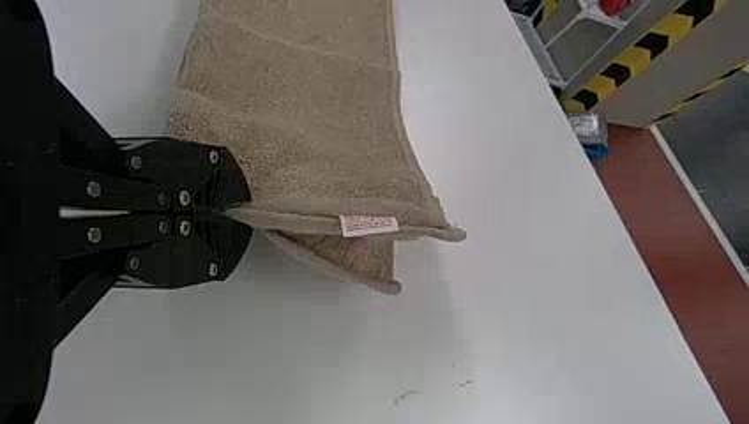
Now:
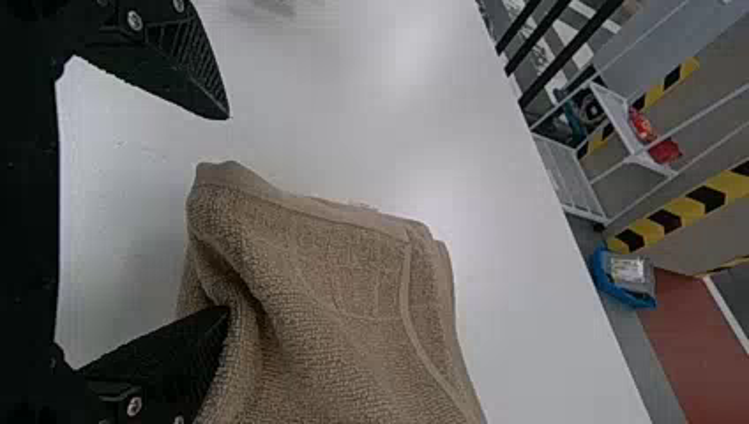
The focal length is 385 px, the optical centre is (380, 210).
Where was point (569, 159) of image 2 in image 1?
[527, 28]
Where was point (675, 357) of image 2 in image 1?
[625, 196]
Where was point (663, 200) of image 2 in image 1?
[614, 53]
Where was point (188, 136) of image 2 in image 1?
out of view
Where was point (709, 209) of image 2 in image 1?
[654, 55]
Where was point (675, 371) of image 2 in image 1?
[625, 207]
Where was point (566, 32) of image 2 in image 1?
out of view
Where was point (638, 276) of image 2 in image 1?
[593, 130]
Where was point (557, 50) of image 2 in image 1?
out of view
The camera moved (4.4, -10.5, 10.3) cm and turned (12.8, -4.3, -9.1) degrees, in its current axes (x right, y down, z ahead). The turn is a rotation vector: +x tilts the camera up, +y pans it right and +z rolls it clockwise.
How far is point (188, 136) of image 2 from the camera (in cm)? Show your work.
In image 1: out of view, so can't triangulate
Depth ≈ 29.3 cm
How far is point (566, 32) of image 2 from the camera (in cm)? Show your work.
In image 1: out of view, so can't triangulate
Depth ≈ 403.6 cm
